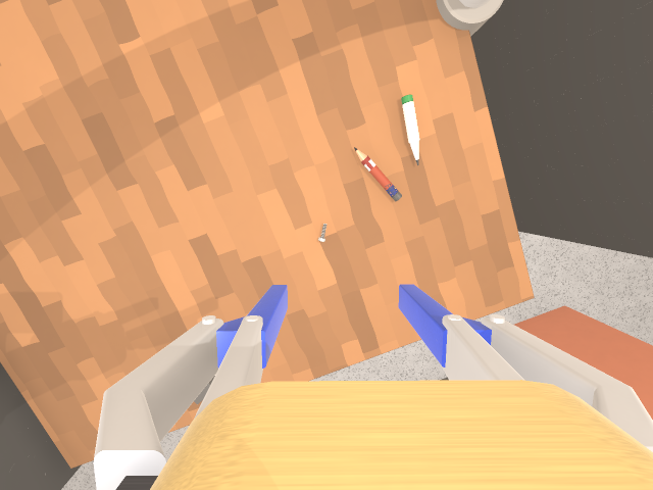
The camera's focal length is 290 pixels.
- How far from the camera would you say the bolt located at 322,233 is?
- about 45.0 cm
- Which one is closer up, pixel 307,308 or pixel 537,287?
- pixel 307,308
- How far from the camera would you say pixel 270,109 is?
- about 42.1 cm
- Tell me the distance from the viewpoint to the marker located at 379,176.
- about 43.2 cm
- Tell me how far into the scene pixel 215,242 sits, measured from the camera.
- about 45.2 cm
